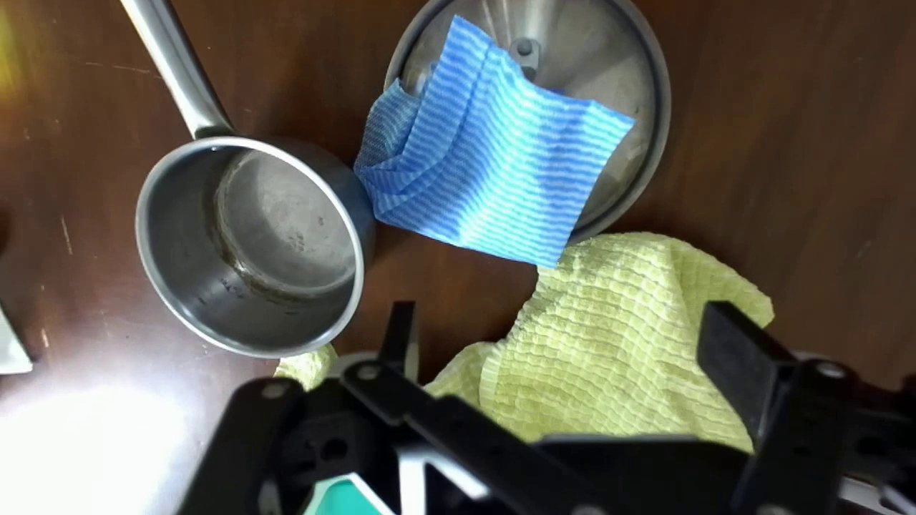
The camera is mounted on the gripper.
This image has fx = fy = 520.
In the real world, how wide is the blue towel at pixel (484, 152)? Tell me briefly.

The blue towel at pixel (484, 152) is roughly 15.5 centimetres across.

depth of the round lid at pixel (580, 43)
Use a full sentence.

Seen from the camera, the round lid at pixel (580, 43) lies at a depth of 34.5 centimetres.

Estimate the camera's range to the blue towel at pixel (484, 152). Use a full sentence.

Measured from the camera, the blue towel at pixel (484, 152) is 33.9 centimetres away.

